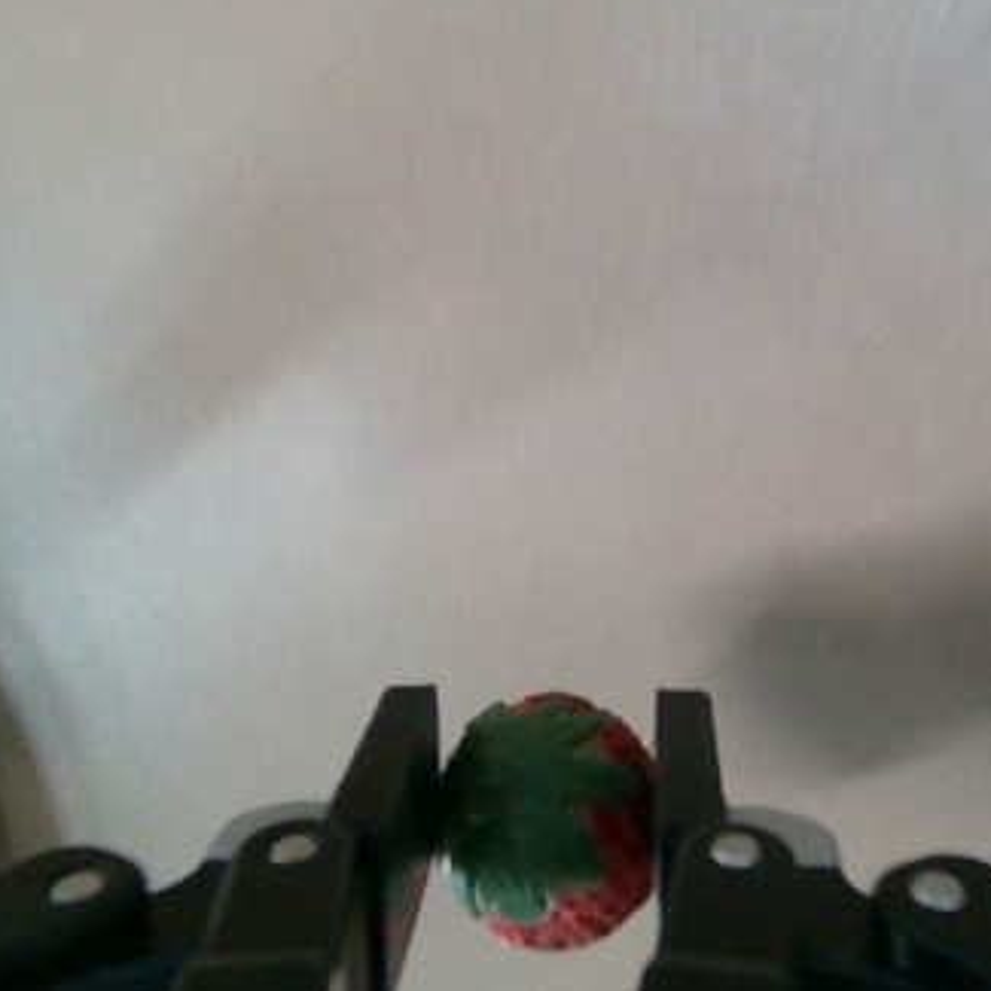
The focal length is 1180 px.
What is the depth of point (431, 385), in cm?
22.2
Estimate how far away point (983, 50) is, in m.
0.152
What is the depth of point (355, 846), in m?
0.121
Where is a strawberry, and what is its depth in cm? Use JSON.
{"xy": [547, 821], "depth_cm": 14.0}
